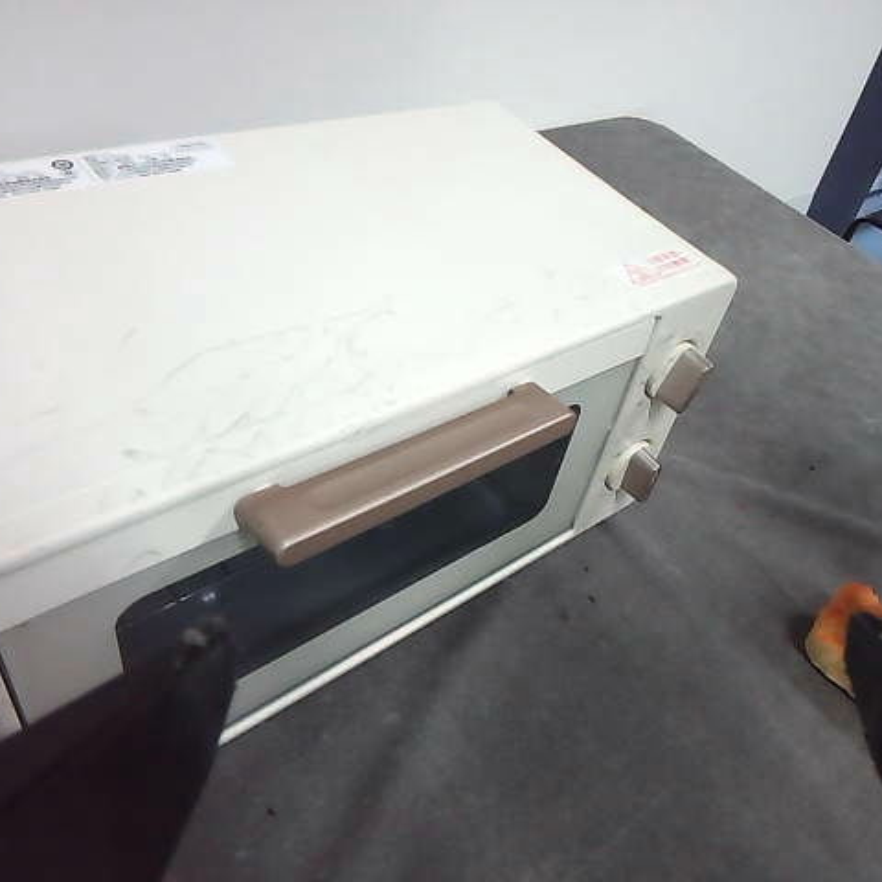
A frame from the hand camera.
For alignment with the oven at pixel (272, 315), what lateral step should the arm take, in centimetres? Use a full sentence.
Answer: To line the gripper up with the oven at pixel (272, 315), it needs to move 10.5 cm to the left.
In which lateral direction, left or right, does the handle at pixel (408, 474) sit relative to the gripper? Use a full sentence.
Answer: To line up with the handle at pixel (408, 474), the gripper must shift left.
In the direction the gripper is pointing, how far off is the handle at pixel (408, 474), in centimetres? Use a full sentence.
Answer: The gripper's remaining advance to be level with the handle at pixel (408, 474) is 16.6 cm.
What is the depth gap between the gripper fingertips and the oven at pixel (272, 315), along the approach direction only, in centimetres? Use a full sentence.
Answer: The gripper's remaining advance to be level with the oven at pixel (272, 315) is 21.2 cm.
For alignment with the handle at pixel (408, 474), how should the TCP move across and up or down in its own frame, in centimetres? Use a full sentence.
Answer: The in-plane displacement from the gripper axis to the handle at pixel (408, 474) amounts to 4.8 cm to the left and 4.3 cm down.
